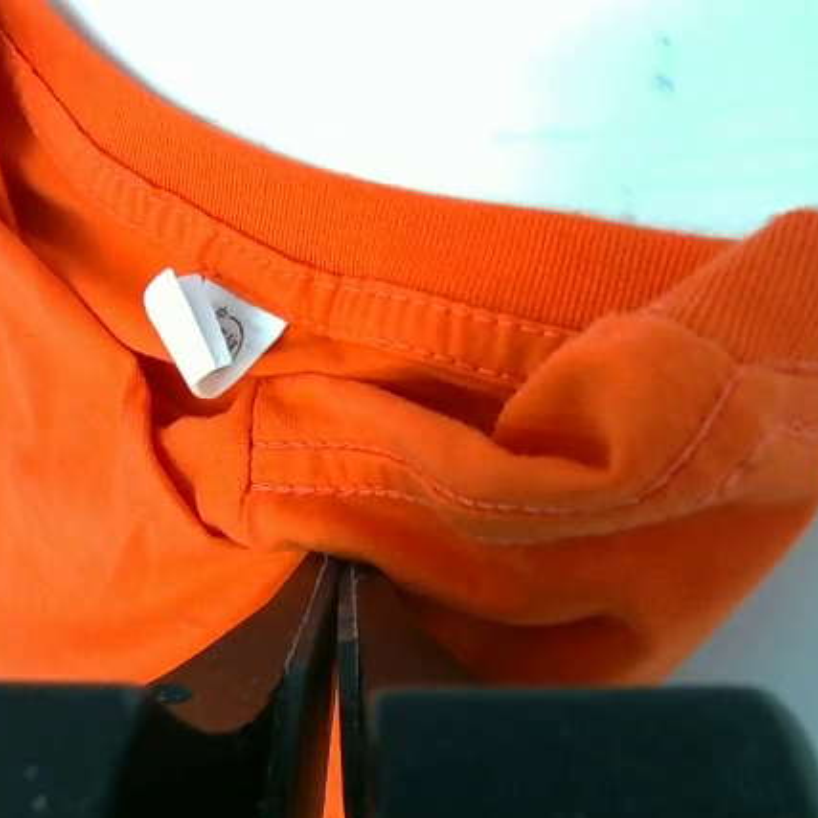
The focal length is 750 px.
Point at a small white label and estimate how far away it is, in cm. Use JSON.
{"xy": [211, 330], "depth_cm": 13.2}
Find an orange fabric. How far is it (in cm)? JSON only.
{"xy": [569, 420], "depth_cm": 10.7}
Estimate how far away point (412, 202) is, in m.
0.119
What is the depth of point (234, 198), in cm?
13.7
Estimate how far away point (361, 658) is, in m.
0.087
